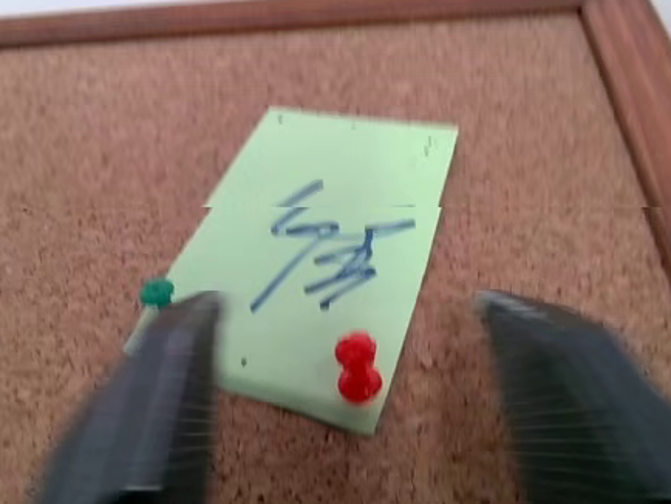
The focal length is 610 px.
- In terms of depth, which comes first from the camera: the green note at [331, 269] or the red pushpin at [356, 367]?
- It's the red pushpin.
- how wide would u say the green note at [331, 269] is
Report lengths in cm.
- 5.0 centimeters or so.
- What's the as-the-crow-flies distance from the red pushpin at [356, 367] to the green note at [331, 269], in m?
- It's about 0.030 meters.
